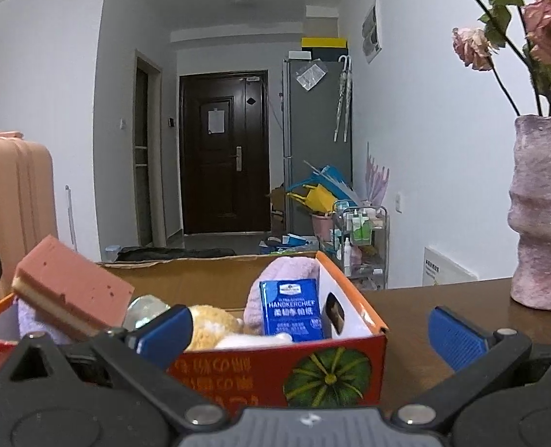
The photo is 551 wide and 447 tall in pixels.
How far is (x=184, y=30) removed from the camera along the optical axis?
13.690ft

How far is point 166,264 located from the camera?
429 millimetres

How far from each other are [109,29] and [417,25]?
247.7 centimetres

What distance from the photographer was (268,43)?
444.9cm

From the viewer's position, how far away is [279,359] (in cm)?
21.2

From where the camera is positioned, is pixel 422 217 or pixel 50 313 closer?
pixel 50 313

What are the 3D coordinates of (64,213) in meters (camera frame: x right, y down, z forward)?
(-1.693, -0.082, 2.547)

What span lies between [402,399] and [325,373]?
0.269ft

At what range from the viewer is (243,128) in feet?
15.380

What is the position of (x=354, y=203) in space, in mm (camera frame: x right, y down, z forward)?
(494, -124, 2239)

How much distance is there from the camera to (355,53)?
2550mm

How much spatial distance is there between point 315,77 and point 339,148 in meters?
0.633

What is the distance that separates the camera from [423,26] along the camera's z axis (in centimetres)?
123.1

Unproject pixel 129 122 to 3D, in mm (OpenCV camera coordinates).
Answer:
(-1408, -949, 3167)

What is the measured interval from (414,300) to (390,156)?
1558 millimetres

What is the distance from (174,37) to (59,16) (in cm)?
208.9

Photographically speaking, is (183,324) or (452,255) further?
(452,255)

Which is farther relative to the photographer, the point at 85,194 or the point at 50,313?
the point at 85,194

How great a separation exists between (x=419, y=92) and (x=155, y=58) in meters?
3.354

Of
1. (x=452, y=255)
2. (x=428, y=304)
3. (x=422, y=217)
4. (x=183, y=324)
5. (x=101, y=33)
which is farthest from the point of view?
(x=101, y=33)

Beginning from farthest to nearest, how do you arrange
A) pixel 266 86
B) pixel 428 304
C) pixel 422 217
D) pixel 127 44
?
pixel 266 86
pixel 127 44
pixel 422 217
pixel 428 304

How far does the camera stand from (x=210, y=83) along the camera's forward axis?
4.585 meters

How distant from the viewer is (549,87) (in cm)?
29.7
